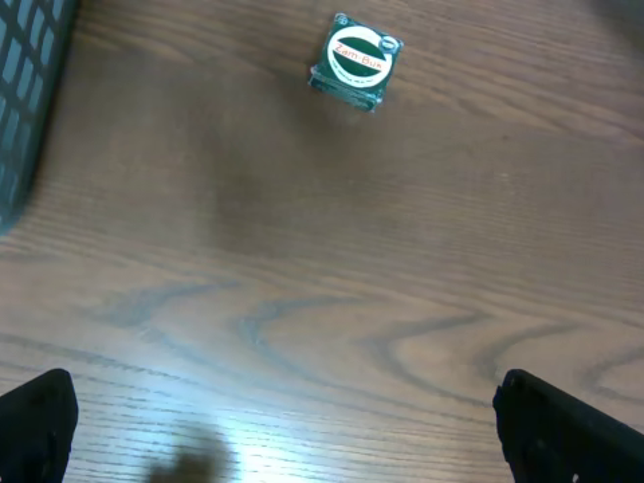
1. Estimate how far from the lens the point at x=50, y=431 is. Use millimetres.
Close to 84 mm.
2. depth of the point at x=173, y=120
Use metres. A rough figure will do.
About 0.36 m from the camera.
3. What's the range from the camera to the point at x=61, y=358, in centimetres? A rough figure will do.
It's about 32 cm away.
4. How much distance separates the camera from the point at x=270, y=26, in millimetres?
It's 386 mm away.
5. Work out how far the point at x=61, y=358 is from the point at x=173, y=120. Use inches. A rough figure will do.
Approximately 8 in.
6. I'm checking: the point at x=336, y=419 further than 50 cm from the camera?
no
